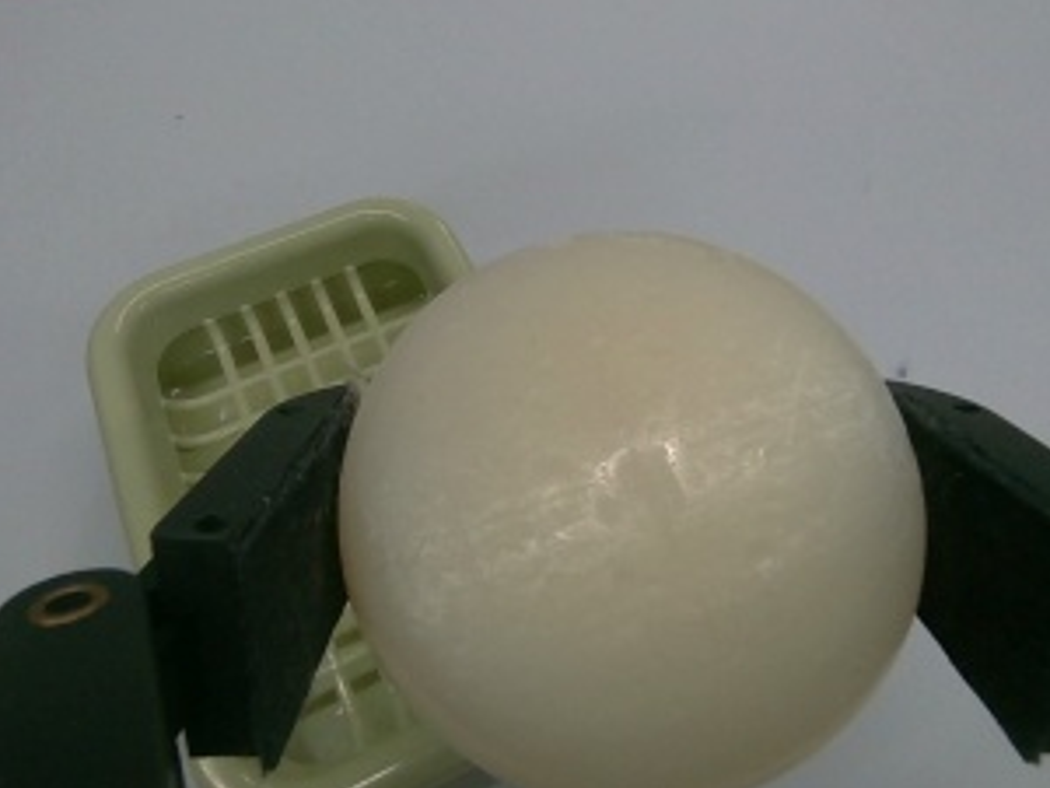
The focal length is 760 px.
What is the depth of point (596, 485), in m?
0.07
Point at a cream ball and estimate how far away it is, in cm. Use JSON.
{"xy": [635, 516], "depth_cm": 7.1}
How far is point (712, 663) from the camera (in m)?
0.07
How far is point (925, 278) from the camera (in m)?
0.21
